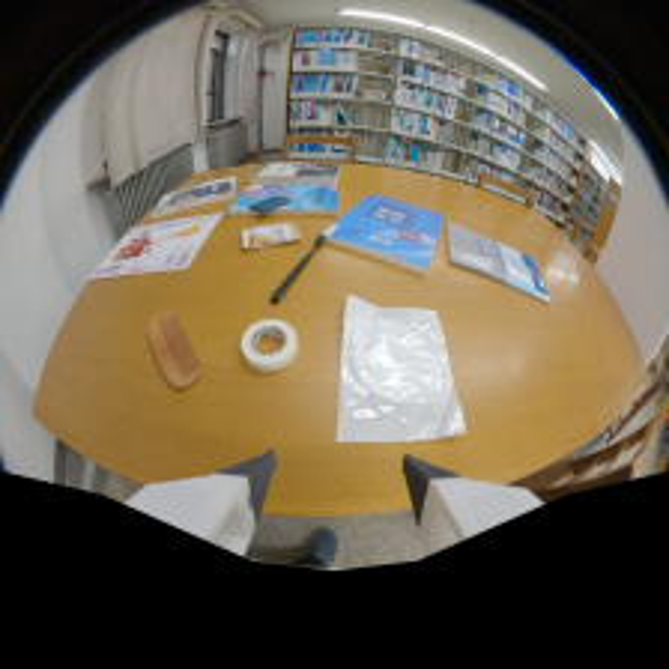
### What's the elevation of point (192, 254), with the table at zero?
0.0cm

